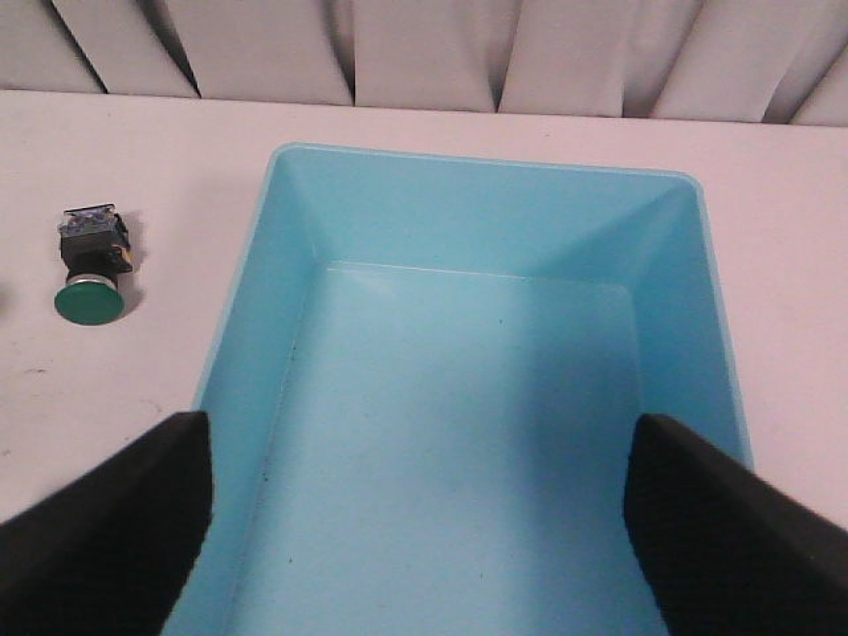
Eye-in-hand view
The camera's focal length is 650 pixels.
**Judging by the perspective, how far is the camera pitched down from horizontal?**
59 deg.

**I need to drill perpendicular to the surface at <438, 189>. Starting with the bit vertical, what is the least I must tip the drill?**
87 deg.

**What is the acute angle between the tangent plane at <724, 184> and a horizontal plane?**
0 deg.

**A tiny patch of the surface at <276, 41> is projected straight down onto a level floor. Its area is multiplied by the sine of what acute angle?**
10 deg.

